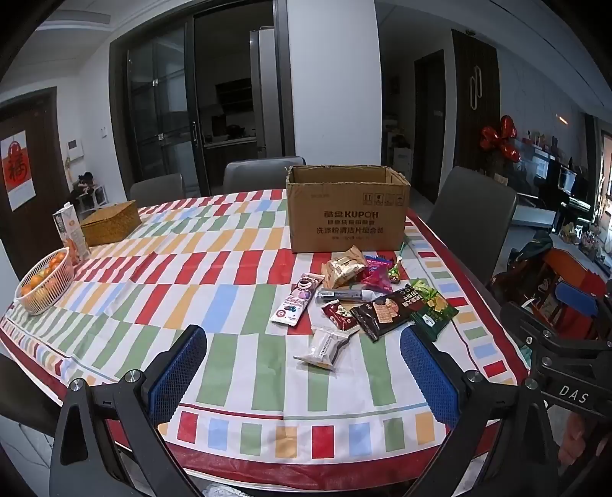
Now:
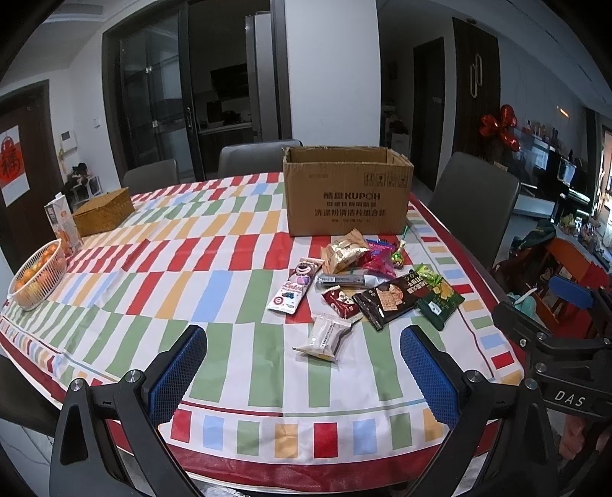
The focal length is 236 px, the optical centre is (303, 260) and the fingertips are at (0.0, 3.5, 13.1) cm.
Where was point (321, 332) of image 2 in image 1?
[320, 343]
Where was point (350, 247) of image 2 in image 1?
[348, 263]
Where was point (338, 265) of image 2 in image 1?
[338, 280]
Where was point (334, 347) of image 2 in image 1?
[332, 357]
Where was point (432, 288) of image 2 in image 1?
[426, 301]
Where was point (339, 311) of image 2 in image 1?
[337, 323]
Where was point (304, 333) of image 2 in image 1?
[304, 343]
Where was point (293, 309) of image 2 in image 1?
[295, 321]
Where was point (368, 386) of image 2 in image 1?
[364, 393]
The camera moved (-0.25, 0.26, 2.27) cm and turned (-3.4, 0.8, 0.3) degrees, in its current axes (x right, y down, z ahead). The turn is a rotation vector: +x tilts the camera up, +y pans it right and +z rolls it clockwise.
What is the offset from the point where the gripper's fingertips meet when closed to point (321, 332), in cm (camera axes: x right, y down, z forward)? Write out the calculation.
Same point in image 1: (320, 343)
Lens distortion: small
Without the rotation = (320, 343) rotated by (3.4, -0.8, -0.3) degrees = (317, 327)
Shift in y = 327 - 332 = -5 px, too small to triangulate
Depth by eye: about 25.4 cm
Right of the camera: about 2.1 cm
Down from the camera: about 8.2 cm
From the fingertips = (right, down, depth) - fingertips = (2.1, 8.2, 25.4) - (0.0, 3.5, 13.1) = (2.1, 4.7, 12.3) cm
Between the fingers? no
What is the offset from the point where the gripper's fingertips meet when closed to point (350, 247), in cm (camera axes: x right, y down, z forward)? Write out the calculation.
Same point in image 1: (348, 263)
Lens distortion: small
Without the rotation = (348, 263) rotated by (3.4, -0.8, -0.3) degrees = (345, 249)
Shift in x = 345 - 350 = -5 px, too small to triangulate
Depth by eye: about 36.0 cm
Right of the camera = (x - centre x) * depth / focal length = (350 - 303) * 36.0 / 236 = 7.2 cm
Down from the camera = (y - centre y) * depth / focal length = (247 - 260) * 36.0 / 236 = -2.0 cm
From the fingertips = (right, down, depth) - fingertips = (7.2, -2.0, 36.0) - (0.0, 3.5, 13.1) = (7.2, -5.5, 22.9) cm
Between the fingers? no
